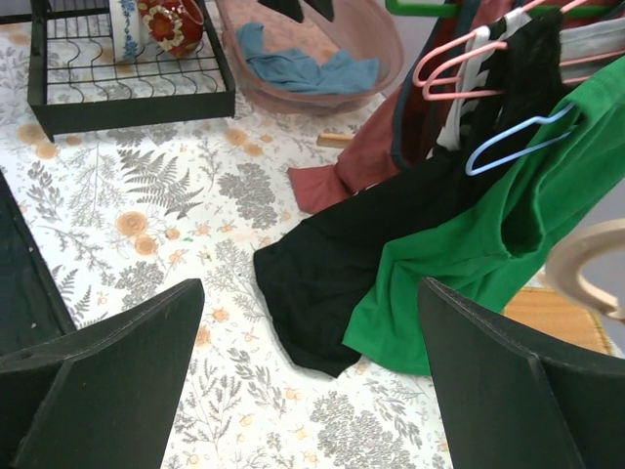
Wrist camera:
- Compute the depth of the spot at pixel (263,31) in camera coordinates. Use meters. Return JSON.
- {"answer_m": 0.825}
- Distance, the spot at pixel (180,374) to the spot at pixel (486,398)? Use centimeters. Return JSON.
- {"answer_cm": 9.1}
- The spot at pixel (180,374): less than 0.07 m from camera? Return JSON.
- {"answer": false}
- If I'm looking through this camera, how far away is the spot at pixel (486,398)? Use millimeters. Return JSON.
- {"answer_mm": 90}
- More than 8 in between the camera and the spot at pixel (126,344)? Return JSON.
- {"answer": false}
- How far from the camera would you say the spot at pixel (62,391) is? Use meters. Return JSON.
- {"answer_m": 0.067}
